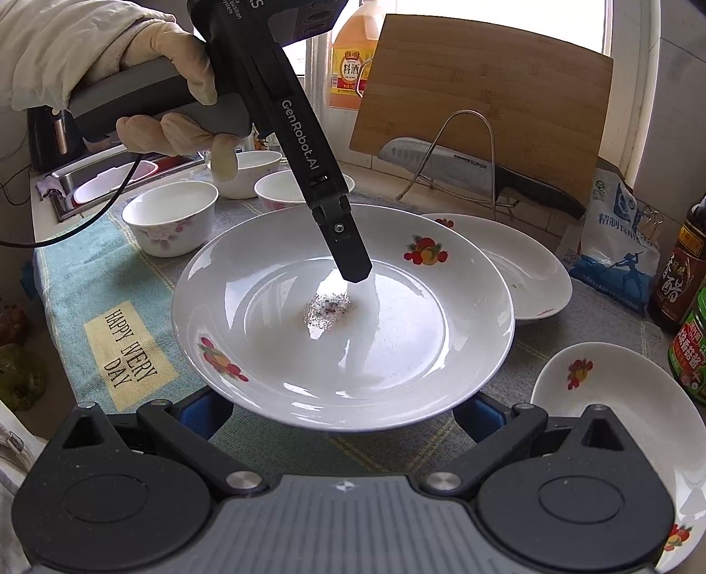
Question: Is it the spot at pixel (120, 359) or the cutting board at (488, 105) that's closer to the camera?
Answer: the spot at pixel (120, 359)

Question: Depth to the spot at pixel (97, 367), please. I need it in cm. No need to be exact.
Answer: 21 cm

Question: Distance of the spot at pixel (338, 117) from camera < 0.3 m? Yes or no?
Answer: no

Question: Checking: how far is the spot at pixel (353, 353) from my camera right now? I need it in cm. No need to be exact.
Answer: 16 cm

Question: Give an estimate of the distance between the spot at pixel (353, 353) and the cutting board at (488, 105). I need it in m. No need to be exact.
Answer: 0.41 m

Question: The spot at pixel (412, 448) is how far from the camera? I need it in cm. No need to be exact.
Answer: 18 cm

